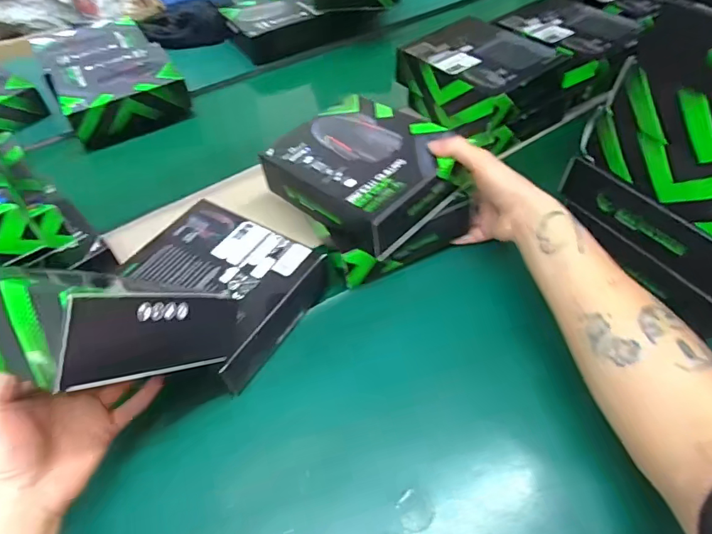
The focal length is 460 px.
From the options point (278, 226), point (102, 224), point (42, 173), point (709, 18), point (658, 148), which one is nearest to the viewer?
point (709, 18)

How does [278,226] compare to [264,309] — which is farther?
[278,226]

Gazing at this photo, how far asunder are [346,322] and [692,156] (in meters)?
0.355

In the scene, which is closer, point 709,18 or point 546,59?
point 709,18

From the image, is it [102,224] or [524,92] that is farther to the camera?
[102,224]

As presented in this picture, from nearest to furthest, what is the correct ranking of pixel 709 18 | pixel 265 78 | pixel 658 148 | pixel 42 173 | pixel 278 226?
1. pixel 709 18
2. pixel 658 148
3. pixel 278 226
4. pixel 42 173
5. pixel 265 78

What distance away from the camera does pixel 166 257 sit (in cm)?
47.5

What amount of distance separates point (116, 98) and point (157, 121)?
0.225ft

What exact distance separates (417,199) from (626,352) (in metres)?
0.212

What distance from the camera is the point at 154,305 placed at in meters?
0.304

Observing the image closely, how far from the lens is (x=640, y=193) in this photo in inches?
17.63

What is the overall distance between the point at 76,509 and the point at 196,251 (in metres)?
0.246

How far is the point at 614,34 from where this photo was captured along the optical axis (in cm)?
64.2

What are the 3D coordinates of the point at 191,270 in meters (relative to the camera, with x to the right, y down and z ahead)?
(-0.170, 0.003, 0.463)

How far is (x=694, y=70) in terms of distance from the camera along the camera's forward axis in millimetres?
361

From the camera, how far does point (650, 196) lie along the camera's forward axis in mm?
442

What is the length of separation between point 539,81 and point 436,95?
0.435 feet

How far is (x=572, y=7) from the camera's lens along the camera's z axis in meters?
0.708

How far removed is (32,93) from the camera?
0.693 m

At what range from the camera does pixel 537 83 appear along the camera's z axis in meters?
0.599

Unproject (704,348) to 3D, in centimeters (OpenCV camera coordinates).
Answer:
(24.7, 5.7, 34.2)

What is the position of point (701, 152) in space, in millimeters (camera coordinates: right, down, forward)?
(283, -95, 386)

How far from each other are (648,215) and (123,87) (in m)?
0.718
